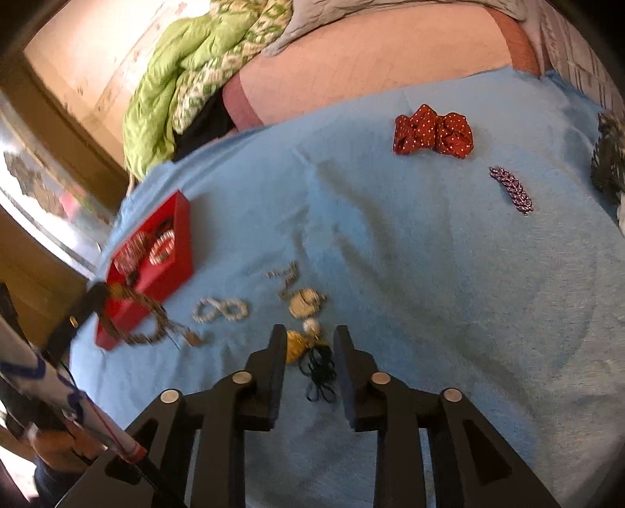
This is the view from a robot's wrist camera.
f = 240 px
The camera is separated from the point at (256, 204) by thirty centimetres.
The camera sees the point at (173, 120) at a depth of fifty-five centimetres.
The straight-line distance between the point at (173, 120) and the point at (220, 84) is twenty-two centimetres.
Measured from the camera, the point at (229, 392) is seven centimetres away.
The estimated distance from the point at (316, 433) to the point at (229, 392) is nine centimetres.
Relative to the camera, the point at (113, 281) sits at a depth of thirty-eight centimetres.
